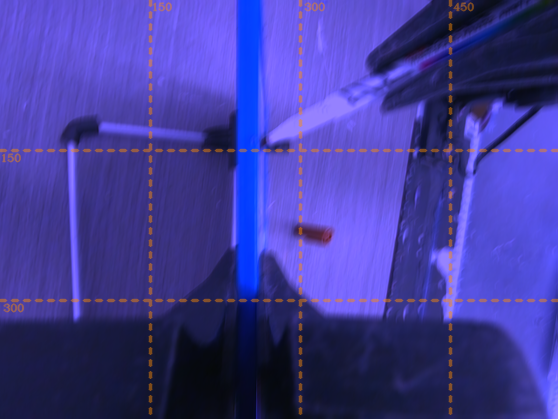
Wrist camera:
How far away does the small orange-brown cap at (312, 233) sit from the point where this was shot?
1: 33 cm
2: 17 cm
1: 33 cm
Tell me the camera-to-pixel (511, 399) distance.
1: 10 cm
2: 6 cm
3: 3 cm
3: 3 cm
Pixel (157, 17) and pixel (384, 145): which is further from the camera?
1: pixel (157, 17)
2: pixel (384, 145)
2: pixel (384, 145)
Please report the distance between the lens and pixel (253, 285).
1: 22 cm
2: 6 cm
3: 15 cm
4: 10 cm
4: 10 cm
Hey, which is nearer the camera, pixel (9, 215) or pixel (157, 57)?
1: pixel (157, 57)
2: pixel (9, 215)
2: pixel (9, 215)
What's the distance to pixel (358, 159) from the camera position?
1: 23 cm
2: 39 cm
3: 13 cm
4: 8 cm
2: 39 cm
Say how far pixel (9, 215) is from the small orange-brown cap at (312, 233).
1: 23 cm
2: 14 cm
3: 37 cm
1: 23 cm
